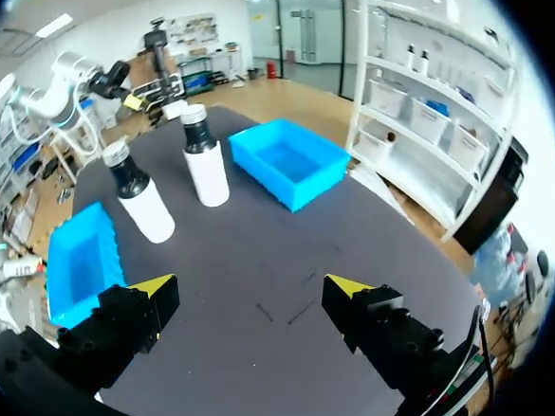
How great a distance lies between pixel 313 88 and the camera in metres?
3.436

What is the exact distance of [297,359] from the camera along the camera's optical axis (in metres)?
0.216

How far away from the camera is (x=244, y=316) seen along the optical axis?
0.256m

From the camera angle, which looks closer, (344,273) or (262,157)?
(344,273)

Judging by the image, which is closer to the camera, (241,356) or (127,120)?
(241,356)

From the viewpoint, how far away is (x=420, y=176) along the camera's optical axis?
1.376 metres

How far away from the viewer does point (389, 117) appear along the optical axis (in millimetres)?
1163

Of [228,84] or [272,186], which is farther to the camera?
[228,84]

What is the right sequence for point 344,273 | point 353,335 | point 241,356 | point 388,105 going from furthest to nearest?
point 388,105
point 344,273
point 241,356
point 353,335

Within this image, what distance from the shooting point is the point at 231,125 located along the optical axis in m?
0.633

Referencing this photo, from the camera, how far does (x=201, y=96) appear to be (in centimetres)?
319.0

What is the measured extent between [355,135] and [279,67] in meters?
3.475

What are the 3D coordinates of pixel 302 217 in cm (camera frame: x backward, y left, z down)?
(-37.7, -4.7, 1.8)

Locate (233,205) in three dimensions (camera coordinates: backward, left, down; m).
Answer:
(-0.394, 0.087, -0.006)

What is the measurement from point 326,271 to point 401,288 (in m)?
0.145

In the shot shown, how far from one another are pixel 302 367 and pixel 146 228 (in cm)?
32.7

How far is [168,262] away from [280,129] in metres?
0.423

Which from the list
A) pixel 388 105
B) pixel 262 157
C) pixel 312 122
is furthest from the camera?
pixel 312 122

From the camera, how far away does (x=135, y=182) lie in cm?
23.0

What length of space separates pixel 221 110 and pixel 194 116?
557 mm

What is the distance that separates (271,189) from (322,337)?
29.0cm

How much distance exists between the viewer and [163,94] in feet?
6.450

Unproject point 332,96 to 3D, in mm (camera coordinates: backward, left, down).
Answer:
(-3149, -1039, -2021)
